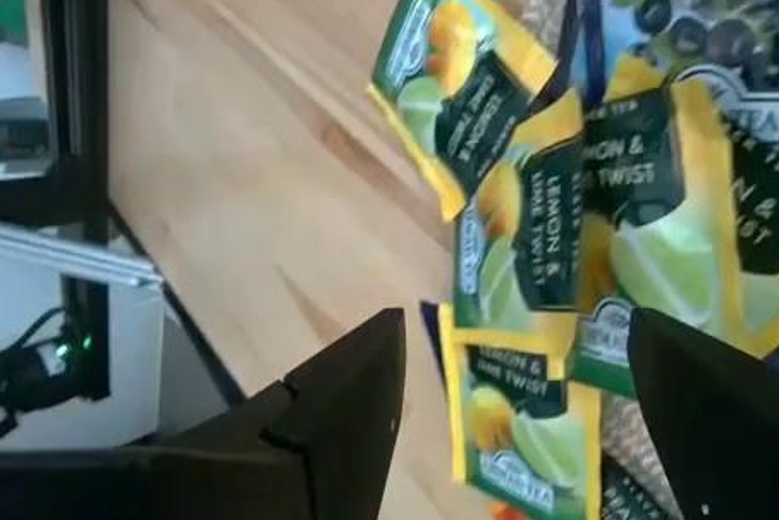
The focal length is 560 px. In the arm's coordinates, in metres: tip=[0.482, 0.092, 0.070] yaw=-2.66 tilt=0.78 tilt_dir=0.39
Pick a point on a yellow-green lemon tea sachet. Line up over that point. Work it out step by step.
Yellow-green lemon tea sachet: pixel (661, 264)
Where the gripper would land: (625, 279)
Error right in the picture ≈ 0.008 m
Error up in the picture ≈ 0.006 m
Picture right, in the arm's axes = (cos(yaw), sin(yaw)) = (cos(-2.66), sin(-2.66)) = (-0.886, -0.463)
Picture up, in the arm's axes = (-sin(yaw), cos(yaw)) = (0.463, -0.886)
Move = error right · picture right + error up · picture up = 0.008 · (-0.886, -0.463) + 0.006 · (0.463, -0.886) = (-0.004, -0.009) m
Goal = tip + move = (0.482, 0.092) + (-0.004, -0.009) = (0.478, 0.083) m
Distance to move = √((-0.004)² + (-0.009)²) = 0.010 m
Lined up before moving (within 0.02 m)? 0.010 < 0.02, so yes
